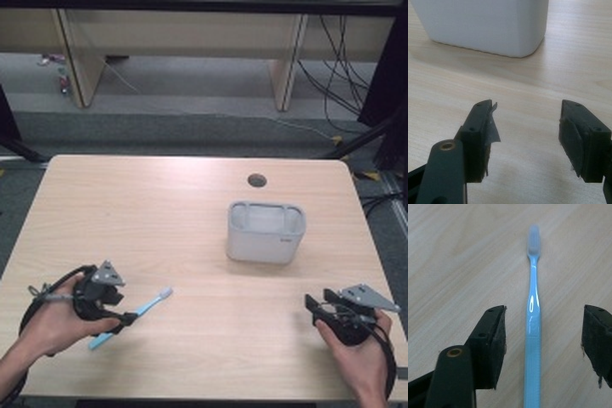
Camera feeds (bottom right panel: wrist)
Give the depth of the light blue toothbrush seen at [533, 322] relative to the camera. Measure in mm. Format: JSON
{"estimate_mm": 153}

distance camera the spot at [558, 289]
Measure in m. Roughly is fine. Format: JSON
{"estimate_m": 0.16}

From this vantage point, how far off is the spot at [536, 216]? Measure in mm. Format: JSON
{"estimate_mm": 188}

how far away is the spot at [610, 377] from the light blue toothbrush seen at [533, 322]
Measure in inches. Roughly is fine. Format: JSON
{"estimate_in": 3}

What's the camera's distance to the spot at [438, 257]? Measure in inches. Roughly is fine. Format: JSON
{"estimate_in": 7}

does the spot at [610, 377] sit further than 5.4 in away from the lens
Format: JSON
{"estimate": false}

